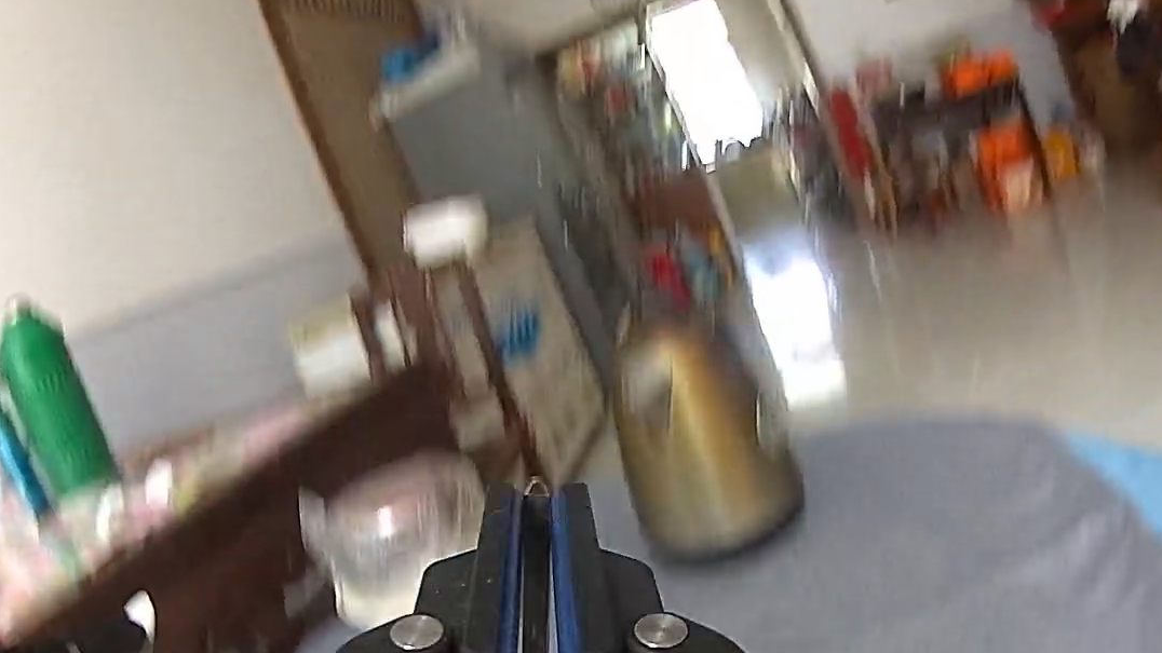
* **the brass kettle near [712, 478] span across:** 12.7cm.
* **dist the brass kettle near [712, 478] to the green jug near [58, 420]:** 88.5cm.
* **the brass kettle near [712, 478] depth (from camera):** 51.8cm.
